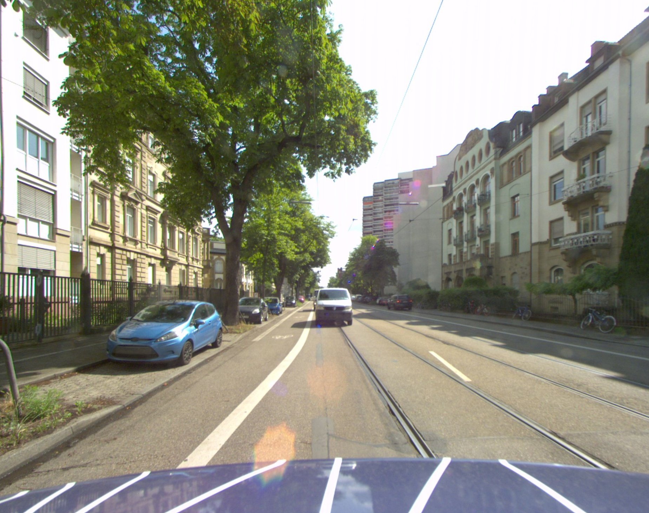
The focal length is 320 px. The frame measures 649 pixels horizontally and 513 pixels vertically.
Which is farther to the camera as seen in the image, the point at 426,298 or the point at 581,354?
the point at 426,298

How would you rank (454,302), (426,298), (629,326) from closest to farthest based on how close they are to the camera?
(629,326) < (454,302) < (426,298)

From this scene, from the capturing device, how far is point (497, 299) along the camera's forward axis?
25.7m

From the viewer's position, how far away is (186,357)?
7432 mm

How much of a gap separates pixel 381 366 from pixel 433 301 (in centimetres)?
2904

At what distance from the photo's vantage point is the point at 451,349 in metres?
9.33

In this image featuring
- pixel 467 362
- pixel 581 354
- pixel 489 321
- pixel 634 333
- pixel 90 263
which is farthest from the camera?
pixel 90 263

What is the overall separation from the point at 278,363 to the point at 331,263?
172ft

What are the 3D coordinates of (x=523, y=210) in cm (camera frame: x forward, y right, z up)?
(2835, 1772, 399)

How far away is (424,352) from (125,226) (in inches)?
912

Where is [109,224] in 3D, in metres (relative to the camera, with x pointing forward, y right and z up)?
(22.49, -14.18, 1.93)

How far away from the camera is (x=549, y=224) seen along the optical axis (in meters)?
25.0

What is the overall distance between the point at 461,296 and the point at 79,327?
82.4 feet

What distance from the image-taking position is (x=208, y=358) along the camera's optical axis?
352 inches

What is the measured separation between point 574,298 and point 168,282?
3237cm

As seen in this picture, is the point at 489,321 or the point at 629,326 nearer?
the point at 629,326

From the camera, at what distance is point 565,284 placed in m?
19.6

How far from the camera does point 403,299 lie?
33.5 meters

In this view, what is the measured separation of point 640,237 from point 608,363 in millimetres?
7852

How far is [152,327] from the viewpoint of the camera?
763cm

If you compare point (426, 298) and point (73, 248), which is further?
point (426, 298)

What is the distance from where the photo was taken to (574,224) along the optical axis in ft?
72.0

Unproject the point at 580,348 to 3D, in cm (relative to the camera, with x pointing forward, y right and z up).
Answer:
(964, 828, -295)
